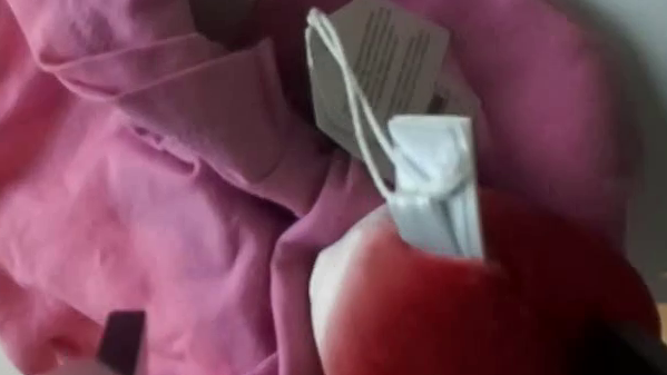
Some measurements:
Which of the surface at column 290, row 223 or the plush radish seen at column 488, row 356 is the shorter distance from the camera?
The plush radish seen at column 488, row 356

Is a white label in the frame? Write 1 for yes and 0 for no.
1

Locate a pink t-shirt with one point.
column 120, row 223

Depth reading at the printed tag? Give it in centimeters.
19.1 cm

